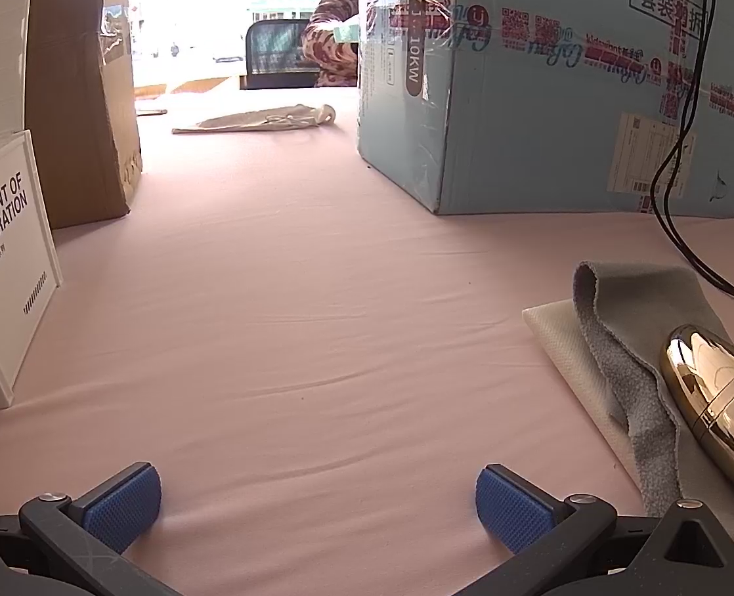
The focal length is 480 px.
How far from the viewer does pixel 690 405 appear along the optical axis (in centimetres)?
14.3

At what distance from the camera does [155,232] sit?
12.24 inches

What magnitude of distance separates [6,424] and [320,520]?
0.134 metres

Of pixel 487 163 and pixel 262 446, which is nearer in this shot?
pixel 262 446

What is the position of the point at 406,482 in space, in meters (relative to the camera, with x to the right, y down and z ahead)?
(0.014, 0.060, 0.152)

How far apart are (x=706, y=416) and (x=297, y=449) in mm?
146

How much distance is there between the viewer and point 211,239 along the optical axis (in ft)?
0.992

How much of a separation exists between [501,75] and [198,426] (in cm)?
29.5

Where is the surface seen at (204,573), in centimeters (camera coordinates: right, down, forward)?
(-4.5, 7.7, 11.6)

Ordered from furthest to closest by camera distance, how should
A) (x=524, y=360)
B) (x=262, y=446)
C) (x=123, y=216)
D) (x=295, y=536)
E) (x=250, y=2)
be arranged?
(x=250, y=2) > (x=123, y=216) > (x=524, y=360) > (x=262, y=446) > (x=295, y=536)

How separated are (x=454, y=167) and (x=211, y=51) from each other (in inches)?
137.81

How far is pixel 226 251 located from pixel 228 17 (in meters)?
3.580

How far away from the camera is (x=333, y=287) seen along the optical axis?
0.257 metres

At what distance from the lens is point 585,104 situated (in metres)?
0.345

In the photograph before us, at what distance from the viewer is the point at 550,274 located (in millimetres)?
291

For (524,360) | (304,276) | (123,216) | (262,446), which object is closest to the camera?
(262,446)

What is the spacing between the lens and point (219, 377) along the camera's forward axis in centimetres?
19.1

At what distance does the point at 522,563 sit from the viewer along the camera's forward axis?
2.59 inches

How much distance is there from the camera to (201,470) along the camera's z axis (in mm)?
149

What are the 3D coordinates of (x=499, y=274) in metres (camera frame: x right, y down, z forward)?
(0.078, -0.015, 0.283)

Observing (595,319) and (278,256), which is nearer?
(595,319)

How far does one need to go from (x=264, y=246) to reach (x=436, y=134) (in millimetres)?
144
